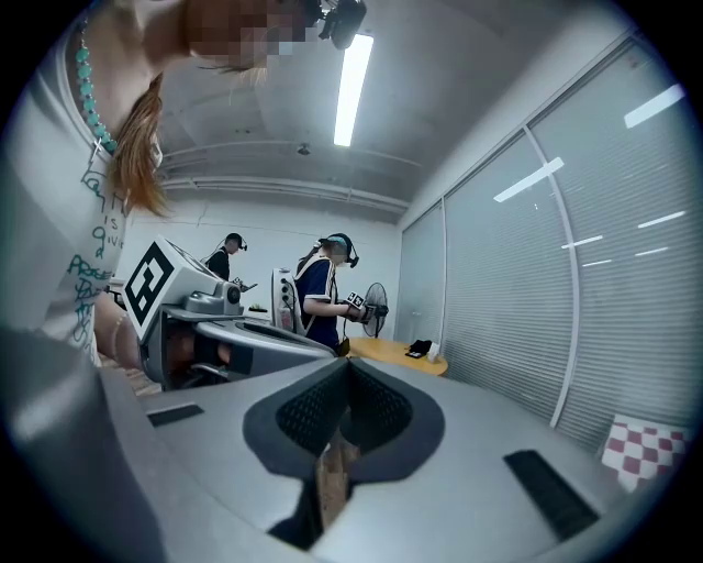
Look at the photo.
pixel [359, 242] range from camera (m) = 2.75
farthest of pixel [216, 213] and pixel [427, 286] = pixel [216, 213]
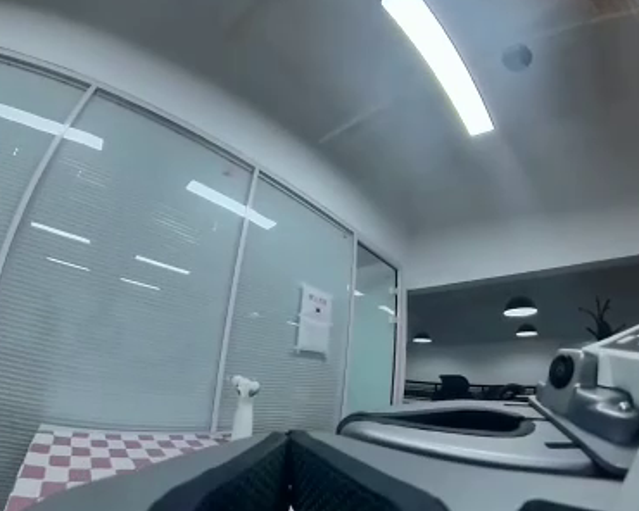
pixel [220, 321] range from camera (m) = 1.24
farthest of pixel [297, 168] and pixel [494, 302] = pixel [494, 302]
